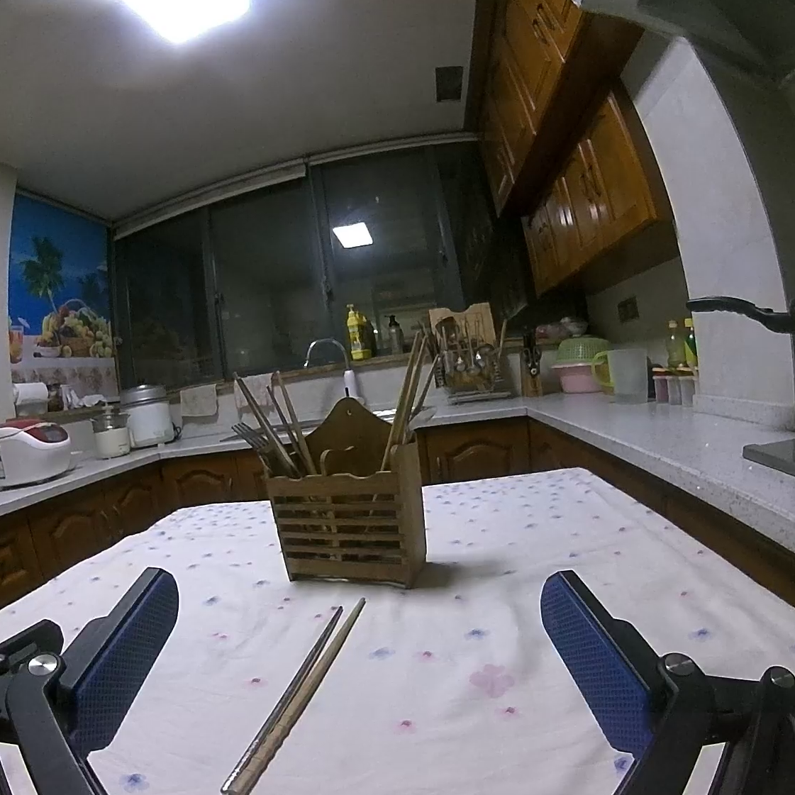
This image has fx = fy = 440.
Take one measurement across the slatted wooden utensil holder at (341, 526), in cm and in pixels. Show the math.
Actual size ~ 15.2 cm
Edge pixels: (281, 545), (422, 510)
Apparent size = sqrt((422 - 281)**2 + (545 - 510)**2) = 145 px
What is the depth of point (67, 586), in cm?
45.3
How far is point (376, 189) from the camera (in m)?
2.045
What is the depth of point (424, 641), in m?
0.303
